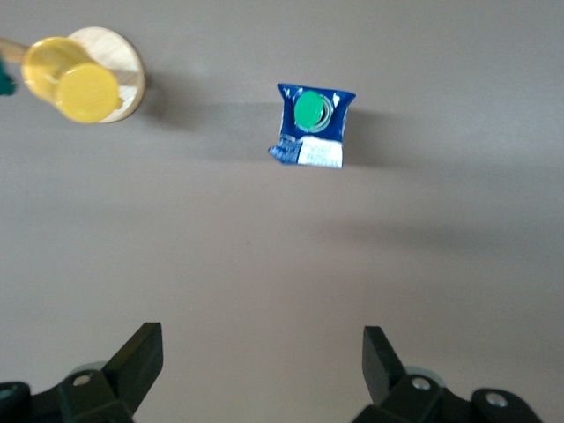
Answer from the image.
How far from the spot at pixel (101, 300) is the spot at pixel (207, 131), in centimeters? Around 34.9 cm, point to point.
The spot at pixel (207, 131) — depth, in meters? 0.506 m.
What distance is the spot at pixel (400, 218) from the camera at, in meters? Looks like 0.509 m.
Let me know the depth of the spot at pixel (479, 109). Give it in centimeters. 46.6 cm or so.
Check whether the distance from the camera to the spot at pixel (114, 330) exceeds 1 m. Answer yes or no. No.
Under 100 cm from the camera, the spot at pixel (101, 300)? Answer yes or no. Yes.
